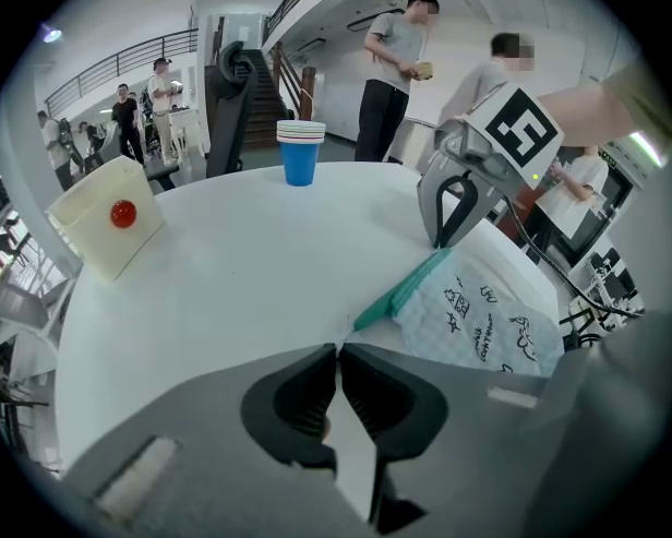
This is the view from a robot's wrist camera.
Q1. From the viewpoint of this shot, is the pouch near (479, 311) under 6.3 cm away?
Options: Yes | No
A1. No

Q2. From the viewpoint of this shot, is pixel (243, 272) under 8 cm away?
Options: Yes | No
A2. No

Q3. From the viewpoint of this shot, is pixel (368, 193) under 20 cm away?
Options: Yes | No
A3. No

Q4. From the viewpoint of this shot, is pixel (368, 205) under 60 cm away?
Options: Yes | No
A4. Yes

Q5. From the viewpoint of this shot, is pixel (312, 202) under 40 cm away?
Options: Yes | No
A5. Yes

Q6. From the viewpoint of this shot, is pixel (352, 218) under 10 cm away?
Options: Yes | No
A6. No

